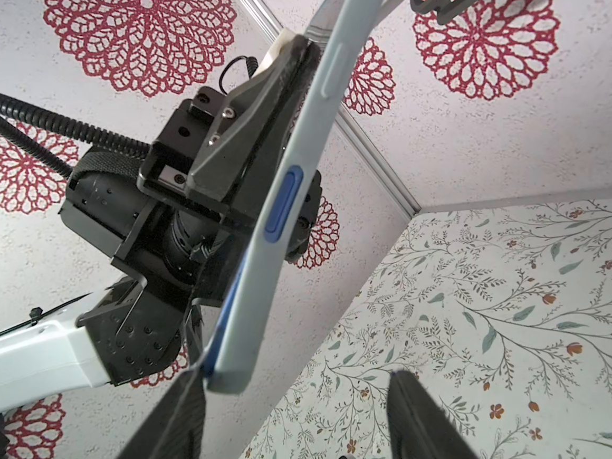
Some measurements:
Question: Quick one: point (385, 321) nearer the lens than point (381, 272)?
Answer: yes

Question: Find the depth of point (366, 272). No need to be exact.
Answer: It's 901 millimeters away.

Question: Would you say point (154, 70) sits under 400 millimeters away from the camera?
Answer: no

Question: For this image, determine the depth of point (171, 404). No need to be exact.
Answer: Point (171, 404) sits about 82 millimeters away.

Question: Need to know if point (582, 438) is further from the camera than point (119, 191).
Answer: yes

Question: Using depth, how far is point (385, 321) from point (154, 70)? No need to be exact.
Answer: I'd say 655 millimeters.

